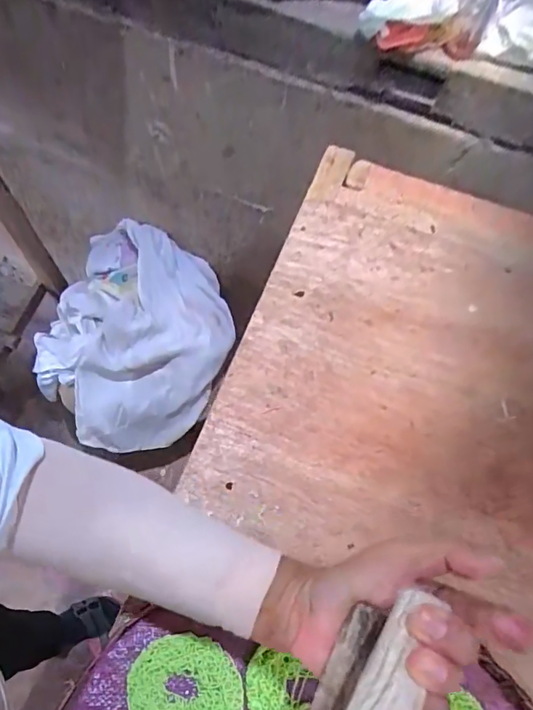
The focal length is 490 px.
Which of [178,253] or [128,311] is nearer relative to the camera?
[128,311]

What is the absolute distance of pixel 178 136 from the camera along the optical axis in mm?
1022

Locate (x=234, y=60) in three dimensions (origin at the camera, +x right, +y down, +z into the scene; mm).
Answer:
(-71, -394, 882)

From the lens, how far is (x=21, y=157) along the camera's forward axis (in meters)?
1.329

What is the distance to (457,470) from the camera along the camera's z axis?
17.12 inches

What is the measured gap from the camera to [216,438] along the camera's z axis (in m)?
0.411

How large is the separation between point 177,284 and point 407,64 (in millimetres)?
559

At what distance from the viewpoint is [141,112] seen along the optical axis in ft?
3.350

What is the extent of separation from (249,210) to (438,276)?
62.4cm

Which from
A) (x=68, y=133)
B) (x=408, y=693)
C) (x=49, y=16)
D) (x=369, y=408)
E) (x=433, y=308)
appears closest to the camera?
(x=408, y=693)

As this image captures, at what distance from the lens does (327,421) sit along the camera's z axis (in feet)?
1.433

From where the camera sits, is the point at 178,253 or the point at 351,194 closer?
the point at 351,194

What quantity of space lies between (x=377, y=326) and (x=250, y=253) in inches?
27.59

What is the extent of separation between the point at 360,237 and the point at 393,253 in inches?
1.36

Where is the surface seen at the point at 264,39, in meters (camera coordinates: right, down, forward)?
(-0.028, -0.417, 0.892)

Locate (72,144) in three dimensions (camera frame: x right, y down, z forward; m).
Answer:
(-0.464, -0.445, 1.241)

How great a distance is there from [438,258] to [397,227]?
49 mm

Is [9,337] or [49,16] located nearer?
[49,16]

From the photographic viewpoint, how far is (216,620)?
27.2cm

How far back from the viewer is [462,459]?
1.447 feet

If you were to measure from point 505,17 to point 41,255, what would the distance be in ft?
3.070

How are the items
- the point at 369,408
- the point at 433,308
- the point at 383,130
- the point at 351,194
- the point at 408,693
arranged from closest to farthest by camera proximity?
1. the point at 408,693
2. the point at 369,408
3. the point at 433,308
4. the point at 351,194
5. the point at 383,130

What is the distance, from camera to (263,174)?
102.5 cm
